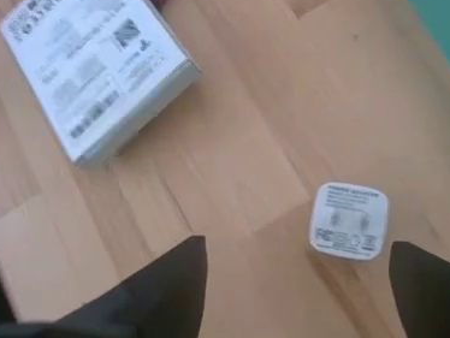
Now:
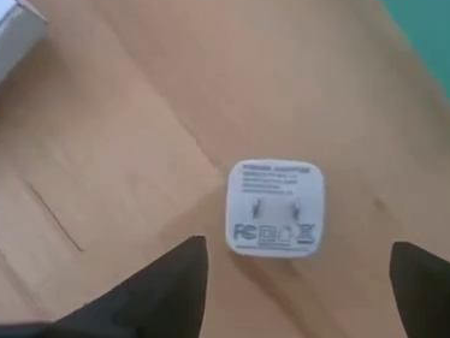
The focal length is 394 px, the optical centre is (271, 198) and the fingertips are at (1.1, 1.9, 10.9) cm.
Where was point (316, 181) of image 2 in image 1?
[383, 204]
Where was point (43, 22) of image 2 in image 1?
[199, 71]
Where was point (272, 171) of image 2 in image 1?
[350, 192]
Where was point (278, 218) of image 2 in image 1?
[350, 228]
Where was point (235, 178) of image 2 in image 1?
[321, 194]
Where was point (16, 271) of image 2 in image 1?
[149, 246]
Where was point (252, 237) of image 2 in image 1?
[329, 239]
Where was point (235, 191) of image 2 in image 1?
[320, 204]
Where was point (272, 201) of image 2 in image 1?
[347, 214]
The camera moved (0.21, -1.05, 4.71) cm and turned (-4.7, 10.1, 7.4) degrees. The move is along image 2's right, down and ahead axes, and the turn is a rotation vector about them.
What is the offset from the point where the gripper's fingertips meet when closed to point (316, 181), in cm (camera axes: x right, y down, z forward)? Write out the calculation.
In image 1: (383, 204)
Lens distortion: small
With the camera's turn undone = (383, 204) rotated by (4.7, -10.1, -7.4) degrees = (309, 162)
Shift in y = 162 - 181 = -19 px
Pixels from centre = 162 - 198 = -36 px
Depth = (focal length * move down - pixels from centre * move ahead) / shift = (394 * (-1.05) - (-36) * 4.71) / (-19) = (-413.7 - (-169.56)) / (-19) = -244.14 / (-19) = 12.8 cm
Right of the camera = (x - centre x) * depth / focal length = (316 - 271) * 12.8 / 394 = 1.5 cm
Down from the camera = (y - centre y) * depth / focal length = (181 - 198) * 12.8 / 394 = -0.6 cm
From the fingertips = (right, down, depth) - fingertips = (1.5, -0.6, 12.8) - (1.1, 1.9, 10.9) = (0.4, -2.5, 1.9) cm
Would the fingertips close on that exact spot? no
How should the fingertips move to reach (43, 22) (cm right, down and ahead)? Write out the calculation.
In image 1: (199, 71)
Lens distortion: small
With the camera's turn undone = (199, 71) rotated by (4.7, -10.1, -7.4) degrees = (101, 42)
Shift in x = 101 - 43 = 58 px
Pixels from centre = 101 - 271 = -170 px
Depth = (focal length * move right - pixels from centre * move ahead) / shift = (394 * 0.21 - (-170) * 4.71) / 58 = (82.74 - (-800.7)) / 58 = 883.44 / 58 = 15.2 cm
Right of the camera ≈ -8.9 cm
Down from the camera ≈ -6.9 cm
From the fingertips = (right, down, depth) - fingertips = (-8.9, -6.9, 15.2) - (1.1, 1.9, 10.9) = (-10.0, -8.8, 4.3) cm
Would the fingertips close on that exact spot? no
